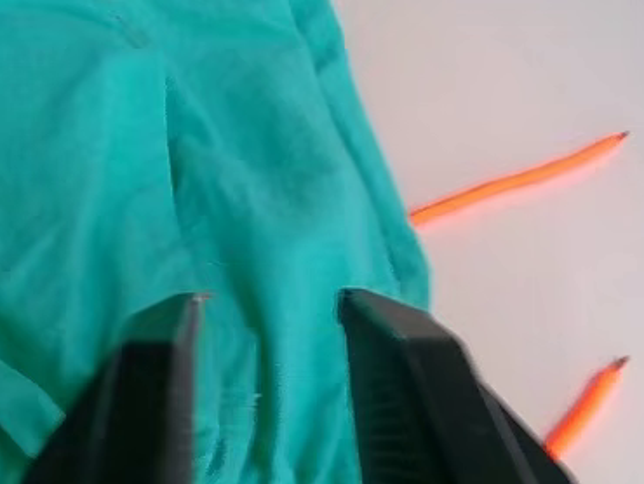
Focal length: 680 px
the point at column 126, row 357 camera range ... 73 millimeters.
the point at column 495, row 448 observed depth ... 69 millimeters.
the point at column 206, row 14 depth value ... 241 millimeters.
the point at column 373, row 202 camera depth ... 219 millimeters.
distance to the point at column 481, row 234 minus distance to the point at column 4, row 161 ... 92 millimeters.
